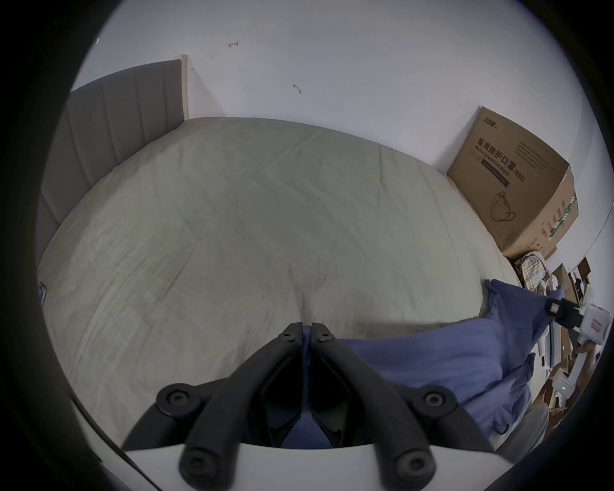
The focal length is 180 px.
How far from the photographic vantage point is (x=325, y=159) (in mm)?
479

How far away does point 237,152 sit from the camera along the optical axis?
0.43 m

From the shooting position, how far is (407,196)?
44.7 centimetres

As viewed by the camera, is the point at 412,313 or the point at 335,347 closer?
the point at 335,347

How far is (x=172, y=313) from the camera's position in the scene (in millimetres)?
169

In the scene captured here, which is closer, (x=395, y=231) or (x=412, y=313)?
(x=412, y=313)

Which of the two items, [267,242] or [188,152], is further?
[188,152]

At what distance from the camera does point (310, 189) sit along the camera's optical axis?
367 millimetres

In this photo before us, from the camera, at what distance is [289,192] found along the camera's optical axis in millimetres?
346

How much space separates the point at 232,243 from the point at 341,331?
19.0 centimetres

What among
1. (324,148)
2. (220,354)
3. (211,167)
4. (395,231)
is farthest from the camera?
(324,148)

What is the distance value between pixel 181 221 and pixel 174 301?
142mm

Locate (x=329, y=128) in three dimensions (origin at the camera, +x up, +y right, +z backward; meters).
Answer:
(0.548, 0.105, -0.730)

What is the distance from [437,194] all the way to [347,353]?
0.68 m

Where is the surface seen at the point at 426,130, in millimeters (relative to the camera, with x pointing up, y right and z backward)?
(590, 605, -666)

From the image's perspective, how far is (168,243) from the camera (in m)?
0.23

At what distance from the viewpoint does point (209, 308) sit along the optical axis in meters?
0.19

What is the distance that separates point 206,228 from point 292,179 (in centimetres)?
21.2

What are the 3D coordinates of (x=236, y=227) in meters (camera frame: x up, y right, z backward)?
(0.030, -0.111, -0.269)

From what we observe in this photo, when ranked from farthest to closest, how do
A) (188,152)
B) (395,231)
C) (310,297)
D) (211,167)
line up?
(188,152) > (211,167) > (395,231) > (310,297)

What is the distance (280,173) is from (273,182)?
4.4 cm

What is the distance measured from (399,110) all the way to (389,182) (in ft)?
1.71

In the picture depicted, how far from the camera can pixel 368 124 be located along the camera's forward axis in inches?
28.01
